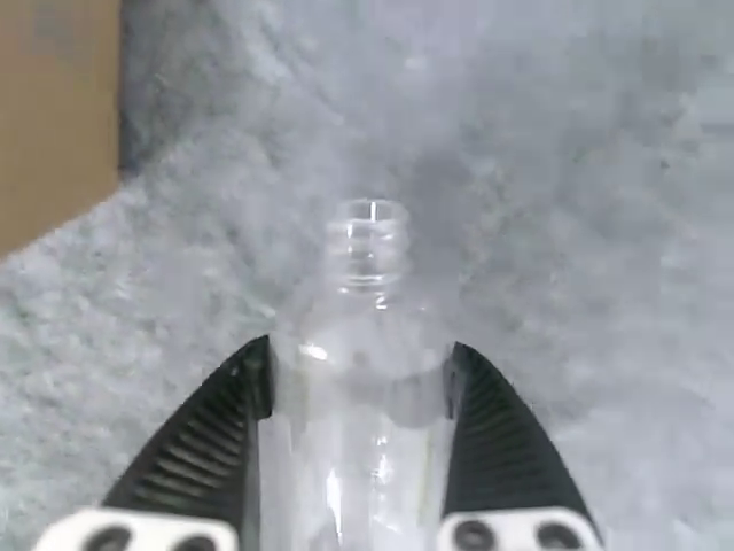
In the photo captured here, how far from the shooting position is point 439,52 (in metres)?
0.116

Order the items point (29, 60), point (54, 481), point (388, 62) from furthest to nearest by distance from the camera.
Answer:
point (54, 481), point (388, 62), point (29, 60)

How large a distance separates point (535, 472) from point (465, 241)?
62 millimetres

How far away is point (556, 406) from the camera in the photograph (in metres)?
0.156

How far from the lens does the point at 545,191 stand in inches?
5.05

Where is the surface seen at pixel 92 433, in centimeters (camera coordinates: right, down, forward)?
(-9.1, 5.0, 16.6)

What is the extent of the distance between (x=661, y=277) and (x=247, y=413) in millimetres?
109

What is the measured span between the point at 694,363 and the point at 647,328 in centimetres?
1.9

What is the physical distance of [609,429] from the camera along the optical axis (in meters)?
0.159

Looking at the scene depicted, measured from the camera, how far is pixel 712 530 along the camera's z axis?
0.577 ft

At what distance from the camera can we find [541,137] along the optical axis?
4.84 inches

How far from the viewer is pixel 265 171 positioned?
0.423 feet

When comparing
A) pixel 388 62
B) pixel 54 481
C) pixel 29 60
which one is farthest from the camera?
pixel 54 481

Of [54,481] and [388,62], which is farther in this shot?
[54,481]

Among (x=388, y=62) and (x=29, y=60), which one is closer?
(x=29, y=60)

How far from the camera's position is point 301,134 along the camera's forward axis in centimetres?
12.5

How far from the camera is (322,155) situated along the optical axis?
0.127 m

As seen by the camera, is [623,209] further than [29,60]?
Yes

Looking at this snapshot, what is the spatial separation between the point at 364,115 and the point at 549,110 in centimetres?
4.3

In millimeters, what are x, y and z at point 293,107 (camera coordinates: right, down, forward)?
(-20, -40, 122)

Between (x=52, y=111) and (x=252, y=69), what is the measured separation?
4.3cm

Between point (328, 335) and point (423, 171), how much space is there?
0.047 m

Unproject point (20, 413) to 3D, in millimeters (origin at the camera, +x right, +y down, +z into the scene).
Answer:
(-113, 44, 164)
